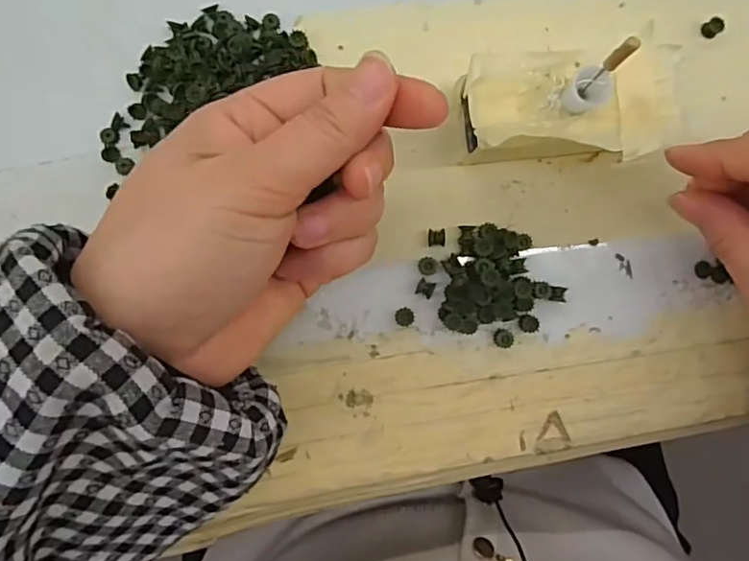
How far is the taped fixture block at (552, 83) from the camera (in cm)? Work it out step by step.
Edges: (463, 123), (673, 86)
True size ≈ 8.4 cm
Size in pixels = √((673 − 463)² + (123 − 86)²) = 213 px
Focal length ≈ 600 px
Depth = focal length × true size / size in pixels = 600 × 8.4 / 213 = 23.7 cm
